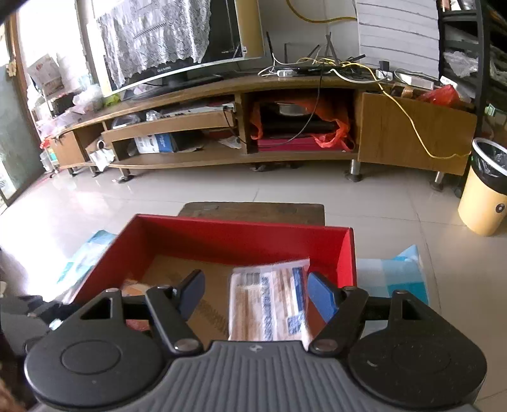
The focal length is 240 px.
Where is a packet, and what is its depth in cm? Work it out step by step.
Pixel: (269, 304)
Edges: (228, 304), (307, 301)
Span in the image = √((307 - 228)² + (304 - 301)²) = 79 px
Actual span ≈ 8.0 cm
Distance from the camera = focal length × actual span / span in the image = 240 × 8.0 / 79 = 24.3 cm
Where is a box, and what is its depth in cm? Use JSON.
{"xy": [241, 233], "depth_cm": 27.4}
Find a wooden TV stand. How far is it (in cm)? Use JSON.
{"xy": [412, 133], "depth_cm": 57.8}
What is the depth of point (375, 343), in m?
0.053
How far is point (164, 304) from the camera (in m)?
0.079
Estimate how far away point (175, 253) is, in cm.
32.3
